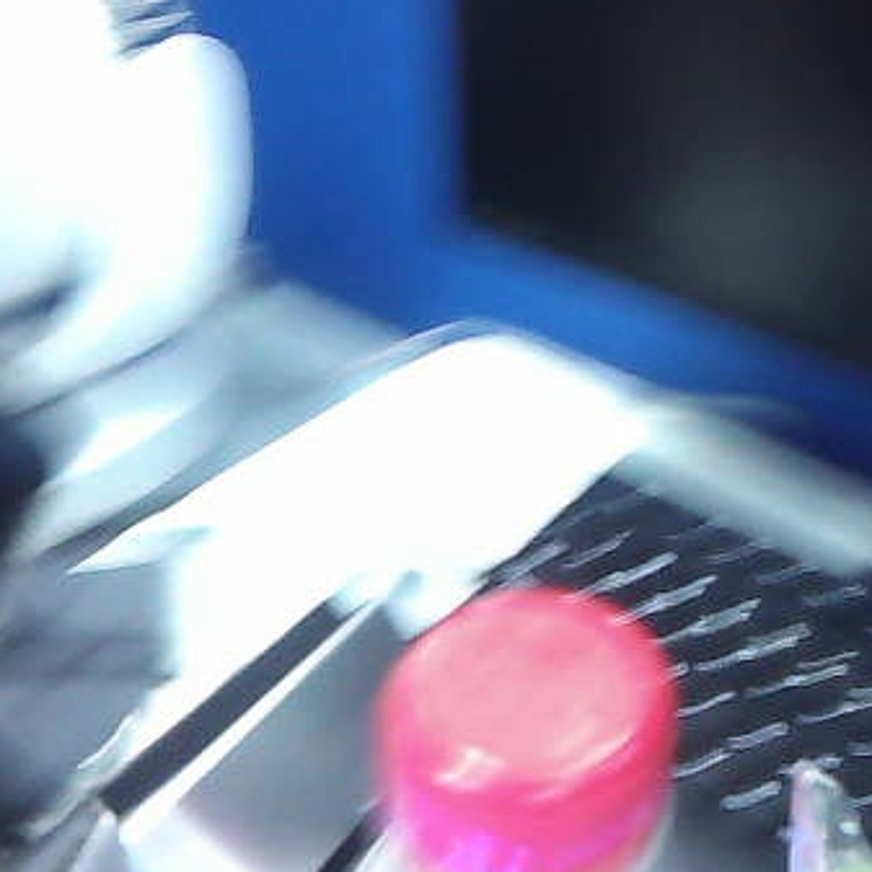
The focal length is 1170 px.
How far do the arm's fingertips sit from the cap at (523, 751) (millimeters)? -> 36
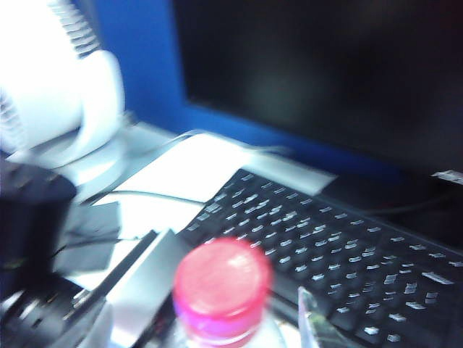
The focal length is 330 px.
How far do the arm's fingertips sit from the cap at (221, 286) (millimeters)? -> 27
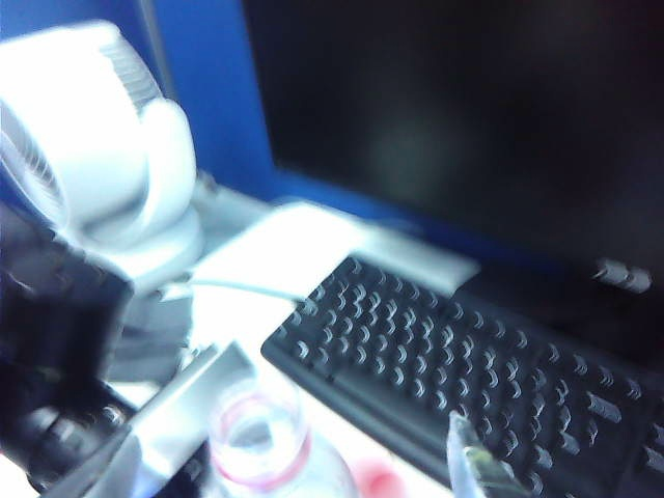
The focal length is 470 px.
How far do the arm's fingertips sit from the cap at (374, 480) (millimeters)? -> 289
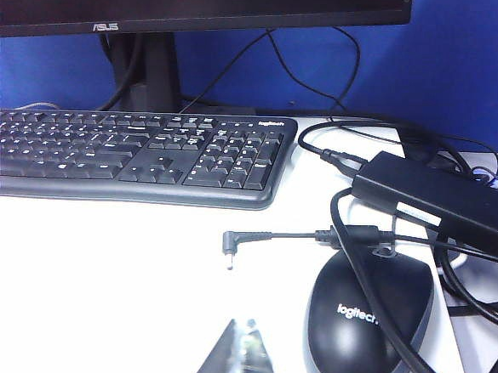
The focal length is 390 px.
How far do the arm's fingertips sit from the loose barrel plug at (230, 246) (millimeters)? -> 191
